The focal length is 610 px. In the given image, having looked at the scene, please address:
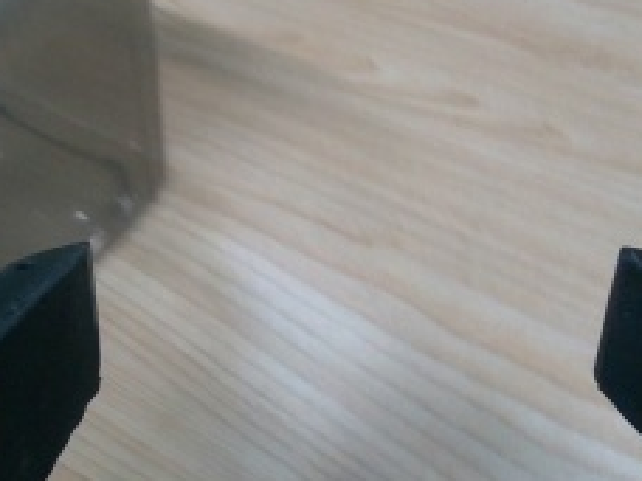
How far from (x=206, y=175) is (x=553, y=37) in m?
0.19

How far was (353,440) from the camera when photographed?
176 millimetres

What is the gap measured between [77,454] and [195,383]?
39 millimetres

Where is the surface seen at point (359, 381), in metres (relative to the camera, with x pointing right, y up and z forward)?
(0.011, -0.043, 0.188)

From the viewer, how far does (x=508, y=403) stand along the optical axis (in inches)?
7.28

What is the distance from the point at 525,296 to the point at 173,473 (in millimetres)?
126

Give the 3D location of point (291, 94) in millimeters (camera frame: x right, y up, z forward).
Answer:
(-14, 65, 273)

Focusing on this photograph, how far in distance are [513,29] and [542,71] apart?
0.115 feet

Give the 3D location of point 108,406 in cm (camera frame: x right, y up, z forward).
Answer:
(-6.4, -5.0, 17.9)

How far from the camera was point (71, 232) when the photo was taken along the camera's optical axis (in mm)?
220

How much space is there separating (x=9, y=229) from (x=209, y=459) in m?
0.12

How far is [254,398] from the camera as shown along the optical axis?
18.3 centimetres

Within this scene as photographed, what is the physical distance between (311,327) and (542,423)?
74mm

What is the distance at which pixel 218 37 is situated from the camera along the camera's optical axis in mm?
300

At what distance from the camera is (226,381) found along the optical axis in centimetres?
18.6

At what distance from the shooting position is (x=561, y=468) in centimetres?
17.4

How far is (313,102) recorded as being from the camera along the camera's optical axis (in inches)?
10.63

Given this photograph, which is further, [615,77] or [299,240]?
[615,77]

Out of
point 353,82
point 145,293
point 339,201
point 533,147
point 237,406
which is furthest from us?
point 353,82

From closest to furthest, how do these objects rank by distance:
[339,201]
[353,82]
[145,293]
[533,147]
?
[145,293]
[339,201]
[533,147]
[353,82]

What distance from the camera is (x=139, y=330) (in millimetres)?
196

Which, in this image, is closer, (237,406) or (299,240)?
(237,406)

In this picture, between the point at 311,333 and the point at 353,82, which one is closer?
the point at 311,333
